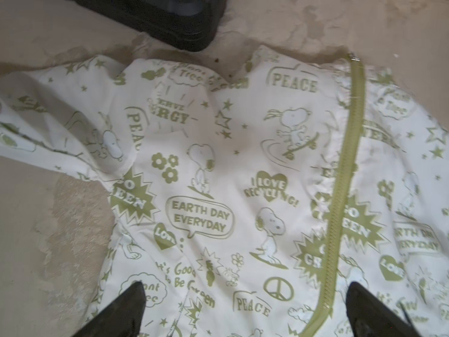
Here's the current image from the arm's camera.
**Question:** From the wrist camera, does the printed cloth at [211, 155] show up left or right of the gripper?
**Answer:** Left, that's it.

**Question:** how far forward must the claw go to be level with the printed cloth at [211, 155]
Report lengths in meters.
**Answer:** 0.141 meters along the approach axis.

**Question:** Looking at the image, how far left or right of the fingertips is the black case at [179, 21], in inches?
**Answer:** Just about 2.8 inches left.

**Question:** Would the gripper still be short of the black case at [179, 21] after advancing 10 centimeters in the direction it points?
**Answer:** yep

